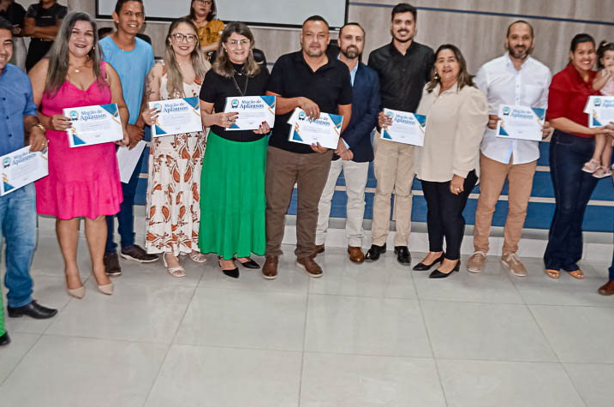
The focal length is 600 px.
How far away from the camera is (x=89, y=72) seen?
10.2ft

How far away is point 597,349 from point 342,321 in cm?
135

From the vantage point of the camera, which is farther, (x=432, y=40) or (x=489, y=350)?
(x=432, y=40)

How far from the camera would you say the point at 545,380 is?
2.79 meters

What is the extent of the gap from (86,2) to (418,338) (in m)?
6.15

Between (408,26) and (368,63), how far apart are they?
0.34 metres

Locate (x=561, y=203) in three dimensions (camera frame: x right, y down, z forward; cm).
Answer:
(166, 0, 381)

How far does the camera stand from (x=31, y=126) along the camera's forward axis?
9.67 feet

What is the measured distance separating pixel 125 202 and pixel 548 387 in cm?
266

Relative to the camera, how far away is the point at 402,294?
143 inches

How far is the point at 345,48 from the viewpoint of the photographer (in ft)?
11.9

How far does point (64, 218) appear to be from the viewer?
3.20 metres

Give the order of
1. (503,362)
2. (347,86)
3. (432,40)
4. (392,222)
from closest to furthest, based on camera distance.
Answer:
(503,362) → (347,86) → (392,222) → (432,40)

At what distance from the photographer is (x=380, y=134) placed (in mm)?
3883

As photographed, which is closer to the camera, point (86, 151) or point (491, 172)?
point (86, 151)

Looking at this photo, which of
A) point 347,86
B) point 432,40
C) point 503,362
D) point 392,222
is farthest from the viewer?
point 432,40

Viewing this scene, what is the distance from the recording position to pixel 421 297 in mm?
3600

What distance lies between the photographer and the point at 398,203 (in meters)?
4.02

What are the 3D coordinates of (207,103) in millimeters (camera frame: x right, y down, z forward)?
(-564, -572, 3430)

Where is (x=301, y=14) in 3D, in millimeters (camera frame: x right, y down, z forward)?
(-71, -2309, 7280)

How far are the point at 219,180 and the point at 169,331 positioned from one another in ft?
3.01

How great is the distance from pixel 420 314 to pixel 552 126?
58.6 inches

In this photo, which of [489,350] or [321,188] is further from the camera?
[321,188]
